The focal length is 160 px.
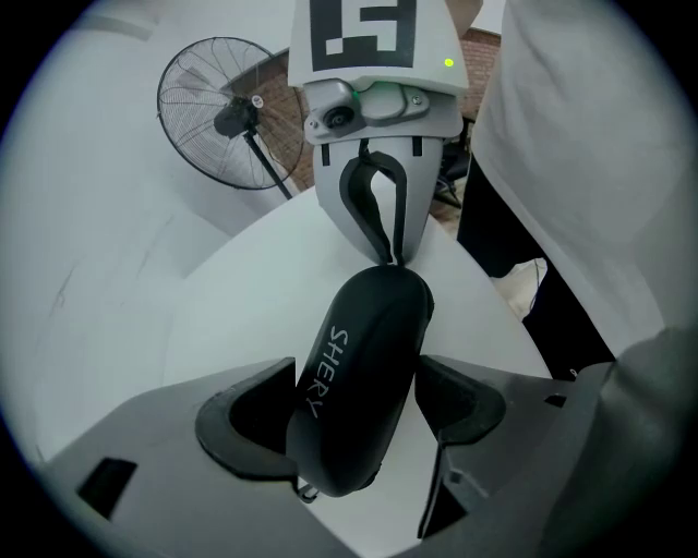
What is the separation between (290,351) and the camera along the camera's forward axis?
0.514 ft

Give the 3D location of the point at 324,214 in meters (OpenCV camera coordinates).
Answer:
(-0.046, -0.104, 0.254)

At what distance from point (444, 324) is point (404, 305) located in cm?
4.9

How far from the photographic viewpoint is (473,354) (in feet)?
0.34

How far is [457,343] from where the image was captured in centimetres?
11.1

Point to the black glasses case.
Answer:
(365,375)

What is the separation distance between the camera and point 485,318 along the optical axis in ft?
0.36

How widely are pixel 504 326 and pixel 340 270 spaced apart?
16.6cm

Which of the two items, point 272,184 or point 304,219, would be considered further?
point 272,184

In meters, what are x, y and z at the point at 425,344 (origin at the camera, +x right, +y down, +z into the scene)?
(0.058, 0.053, 0.119)

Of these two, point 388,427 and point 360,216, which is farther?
point 360,216

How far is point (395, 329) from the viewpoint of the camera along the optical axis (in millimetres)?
99

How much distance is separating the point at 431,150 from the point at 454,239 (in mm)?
101

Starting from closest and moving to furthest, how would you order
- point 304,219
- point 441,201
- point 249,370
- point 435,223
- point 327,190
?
point 249,370
point 327,190
point 435,223
point 304,219
point 441,201

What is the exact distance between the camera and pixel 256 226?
0.33m

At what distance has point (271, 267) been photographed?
23.6cm

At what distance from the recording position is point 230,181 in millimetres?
487

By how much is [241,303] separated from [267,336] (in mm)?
87
